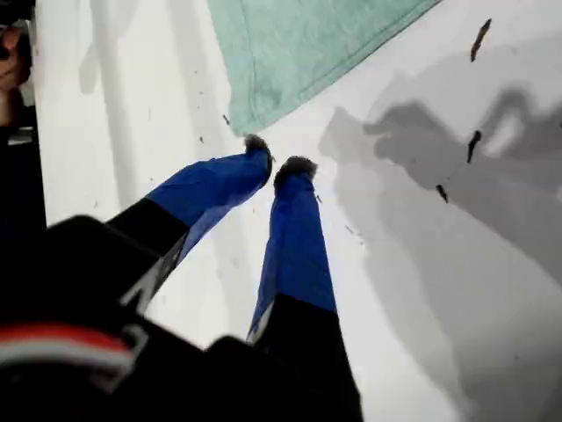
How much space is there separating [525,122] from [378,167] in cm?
5.3

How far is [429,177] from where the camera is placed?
0.151 meters

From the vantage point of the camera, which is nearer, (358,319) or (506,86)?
(506,86)

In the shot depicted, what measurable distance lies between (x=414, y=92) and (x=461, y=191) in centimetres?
3.7

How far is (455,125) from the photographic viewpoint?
0.141m

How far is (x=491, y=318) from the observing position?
14.2cm

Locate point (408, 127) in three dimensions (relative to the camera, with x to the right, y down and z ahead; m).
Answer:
(0.046, -0.030, 0.154)

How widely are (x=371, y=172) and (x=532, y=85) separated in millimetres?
62

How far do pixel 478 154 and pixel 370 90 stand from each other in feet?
0.157

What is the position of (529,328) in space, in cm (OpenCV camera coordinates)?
(7.7, 3.6, 13.4)

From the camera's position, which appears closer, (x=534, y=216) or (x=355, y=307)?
(x=534, y=216)

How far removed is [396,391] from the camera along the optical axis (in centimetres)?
18.0

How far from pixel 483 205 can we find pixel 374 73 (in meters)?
0.062

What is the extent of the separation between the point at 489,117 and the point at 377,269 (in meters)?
0.073

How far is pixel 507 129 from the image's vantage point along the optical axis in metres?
0.129

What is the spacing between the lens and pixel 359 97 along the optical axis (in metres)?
0.168

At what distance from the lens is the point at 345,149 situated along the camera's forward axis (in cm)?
17.7

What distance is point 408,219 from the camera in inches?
6.30

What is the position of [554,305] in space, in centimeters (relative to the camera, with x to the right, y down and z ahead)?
(8.2, 2.8, 12.9)

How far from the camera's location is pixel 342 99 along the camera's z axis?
0.173 metres
